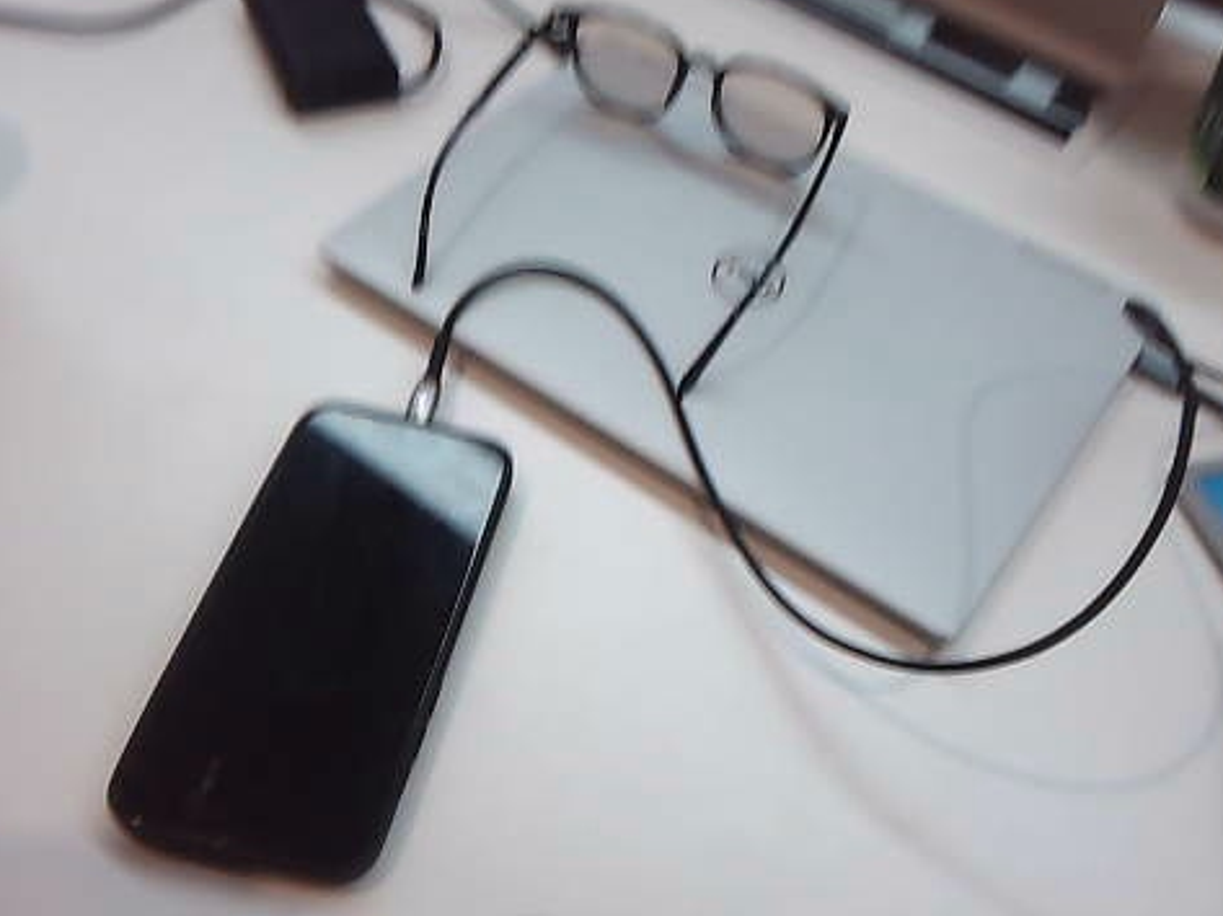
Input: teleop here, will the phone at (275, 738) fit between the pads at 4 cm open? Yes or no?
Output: no
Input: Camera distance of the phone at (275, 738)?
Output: From the lens, the phone at (275, 738) is about 35.5 cm away.
